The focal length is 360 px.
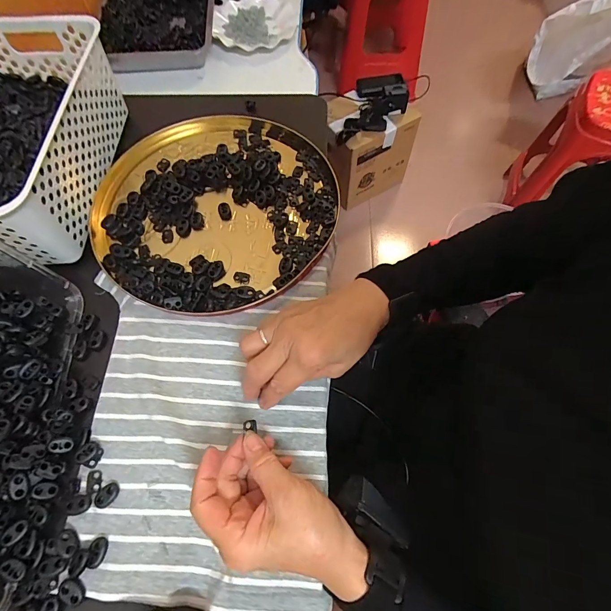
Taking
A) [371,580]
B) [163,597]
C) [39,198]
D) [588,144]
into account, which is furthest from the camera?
[588,144]

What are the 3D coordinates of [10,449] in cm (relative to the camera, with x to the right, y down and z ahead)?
(-25.9, 12.6, 31.2)

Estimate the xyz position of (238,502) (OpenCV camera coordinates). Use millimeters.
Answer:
(-52, 152, 274)

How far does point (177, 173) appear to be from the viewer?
45.0cm

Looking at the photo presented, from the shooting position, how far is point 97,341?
376mm

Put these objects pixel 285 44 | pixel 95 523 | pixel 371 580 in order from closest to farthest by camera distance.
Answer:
pixel 371 580 < pixel 95 523 < pixel 285 44

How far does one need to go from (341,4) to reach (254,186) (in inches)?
56.26

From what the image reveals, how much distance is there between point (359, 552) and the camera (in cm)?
26.1

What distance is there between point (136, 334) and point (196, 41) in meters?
0.661

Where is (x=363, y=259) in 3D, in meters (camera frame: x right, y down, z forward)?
(0.242, -0.192, 1.485)

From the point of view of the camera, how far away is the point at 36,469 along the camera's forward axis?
0.313 m

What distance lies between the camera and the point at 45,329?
37.2 centimetres

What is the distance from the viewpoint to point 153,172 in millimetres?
465

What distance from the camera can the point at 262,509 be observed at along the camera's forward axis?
258mm

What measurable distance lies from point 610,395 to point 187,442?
38.3cm

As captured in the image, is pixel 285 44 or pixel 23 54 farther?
pixel 285 44

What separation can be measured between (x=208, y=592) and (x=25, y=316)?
1.026ft

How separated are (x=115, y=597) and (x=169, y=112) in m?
0.596

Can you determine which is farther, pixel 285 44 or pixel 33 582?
pixel 285 44

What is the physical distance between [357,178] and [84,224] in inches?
39.98

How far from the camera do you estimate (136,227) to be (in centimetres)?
42.6

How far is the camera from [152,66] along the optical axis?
2.334 ft

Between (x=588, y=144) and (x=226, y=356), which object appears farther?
(x=588, y=144)
